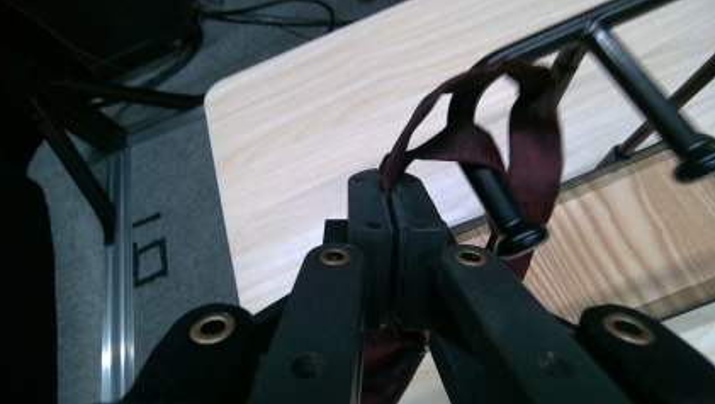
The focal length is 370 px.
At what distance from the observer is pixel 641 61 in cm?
30.3

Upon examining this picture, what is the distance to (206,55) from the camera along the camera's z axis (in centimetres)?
133.0

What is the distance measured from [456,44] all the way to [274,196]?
223 mm

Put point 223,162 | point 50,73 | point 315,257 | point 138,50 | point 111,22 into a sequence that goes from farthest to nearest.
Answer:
1. point 138,50
2. point 111,22
3. point 50,73
4. point 223,162
5. point 315,257

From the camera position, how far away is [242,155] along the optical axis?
35.4 centimetres

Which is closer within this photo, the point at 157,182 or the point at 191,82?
the point at 157,182

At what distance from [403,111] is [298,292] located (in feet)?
0.955

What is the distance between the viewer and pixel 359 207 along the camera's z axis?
9.5 centimetres

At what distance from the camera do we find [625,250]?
0.802 ft

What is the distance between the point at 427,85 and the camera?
33.9 cm

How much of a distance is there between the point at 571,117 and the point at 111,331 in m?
1.179

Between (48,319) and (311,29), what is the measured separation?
3.912 ft

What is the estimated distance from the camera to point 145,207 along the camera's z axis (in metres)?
1.136

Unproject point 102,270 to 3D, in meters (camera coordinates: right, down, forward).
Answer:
(-0.754, 0.204, 1.081)

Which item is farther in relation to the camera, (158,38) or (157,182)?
(158,38)

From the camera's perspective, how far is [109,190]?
3.896 ft

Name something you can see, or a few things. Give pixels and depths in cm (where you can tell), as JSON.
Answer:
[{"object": "strap", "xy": [540, 140]}, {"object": "black peg", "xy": [500, 202], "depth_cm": 8.2}]

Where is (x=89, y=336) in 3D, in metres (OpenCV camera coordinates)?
(-0.741, 0.373, 1.008)
